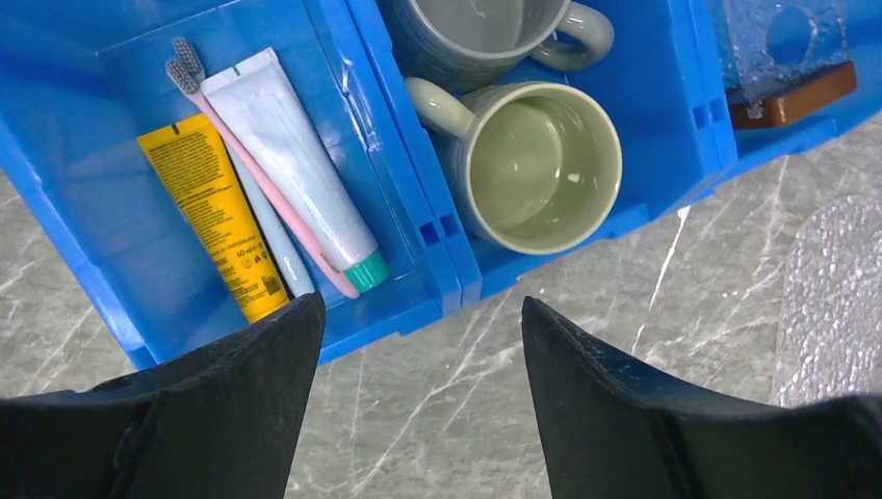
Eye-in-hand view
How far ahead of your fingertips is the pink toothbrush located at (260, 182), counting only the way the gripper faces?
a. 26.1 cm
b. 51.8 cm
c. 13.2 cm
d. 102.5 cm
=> c. 13.2 cm
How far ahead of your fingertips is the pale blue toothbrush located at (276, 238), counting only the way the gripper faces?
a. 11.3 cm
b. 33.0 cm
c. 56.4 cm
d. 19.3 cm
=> a. 11.3 cm
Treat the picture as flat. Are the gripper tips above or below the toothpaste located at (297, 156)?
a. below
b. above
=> a. below
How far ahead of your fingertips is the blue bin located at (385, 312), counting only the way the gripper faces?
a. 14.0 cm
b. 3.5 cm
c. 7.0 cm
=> c. 7.0 cm
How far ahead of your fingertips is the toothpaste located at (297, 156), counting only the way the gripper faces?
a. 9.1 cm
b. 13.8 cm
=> b. 13.8 cm
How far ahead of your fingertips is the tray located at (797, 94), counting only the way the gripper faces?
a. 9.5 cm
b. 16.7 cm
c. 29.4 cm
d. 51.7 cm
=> b. 16.7 cm
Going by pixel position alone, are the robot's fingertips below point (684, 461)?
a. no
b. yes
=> a. no
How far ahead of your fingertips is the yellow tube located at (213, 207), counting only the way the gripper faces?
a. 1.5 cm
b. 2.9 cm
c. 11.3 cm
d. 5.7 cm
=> c. 11.3 cm
